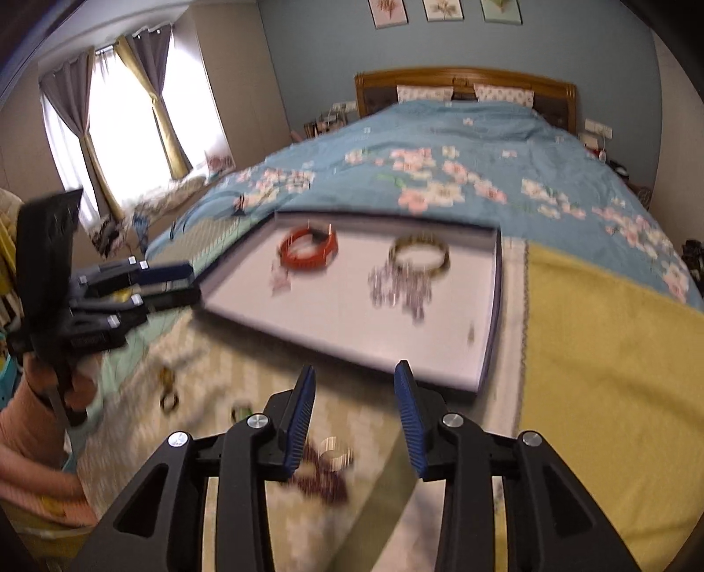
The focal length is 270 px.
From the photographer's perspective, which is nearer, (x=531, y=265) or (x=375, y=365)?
(x=375, y=365)

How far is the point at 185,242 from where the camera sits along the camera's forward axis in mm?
436

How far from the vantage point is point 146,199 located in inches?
64.46

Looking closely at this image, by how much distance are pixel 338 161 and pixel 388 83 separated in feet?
5.012

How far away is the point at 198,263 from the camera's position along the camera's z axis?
36.0 cm

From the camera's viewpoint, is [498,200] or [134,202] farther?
[134,202]

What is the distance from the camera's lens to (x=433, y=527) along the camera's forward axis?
10.6 centimetres

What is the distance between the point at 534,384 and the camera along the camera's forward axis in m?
0.154

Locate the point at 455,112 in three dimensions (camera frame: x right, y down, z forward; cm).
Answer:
(65.4, -123.6, 132.3)

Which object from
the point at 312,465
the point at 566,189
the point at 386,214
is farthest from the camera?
the point at 566,189

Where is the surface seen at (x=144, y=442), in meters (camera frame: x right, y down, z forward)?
(-0.186, 0.123, 0.163)

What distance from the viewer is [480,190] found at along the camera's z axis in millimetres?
531

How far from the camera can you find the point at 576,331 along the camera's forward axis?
170 millimetres

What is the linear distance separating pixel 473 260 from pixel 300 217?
0.229m

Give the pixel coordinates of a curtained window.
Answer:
(128, 118)

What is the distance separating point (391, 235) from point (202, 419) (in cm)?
26.8

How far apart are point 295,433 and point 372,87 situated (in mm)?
2483

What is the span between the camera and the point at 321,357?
18.5 centimetres
